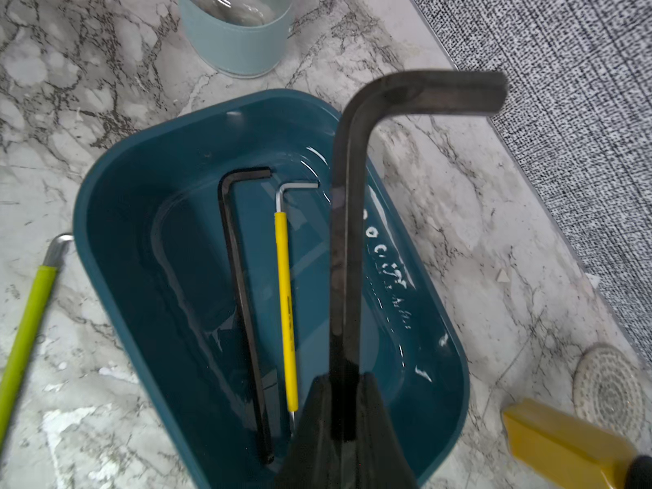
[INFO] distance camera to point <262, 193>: 22.6 cm
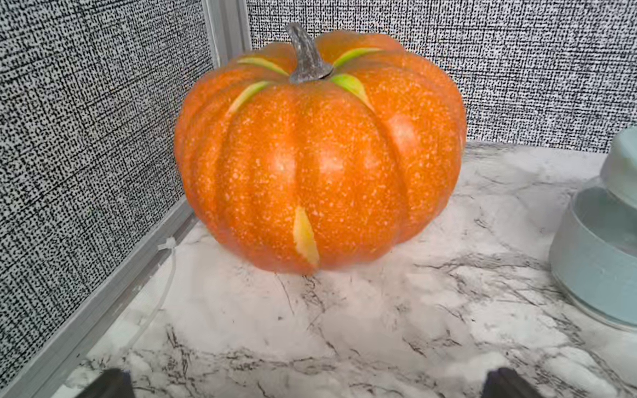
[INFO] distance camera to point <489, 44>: 41.1 cm
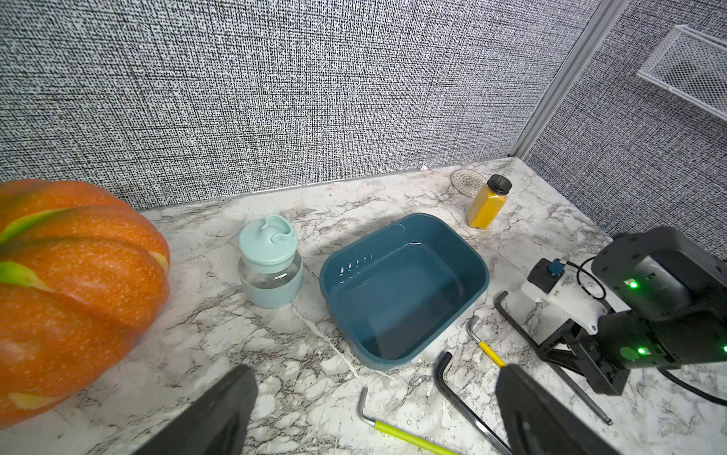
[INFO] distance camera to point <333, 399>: 29.9 cm
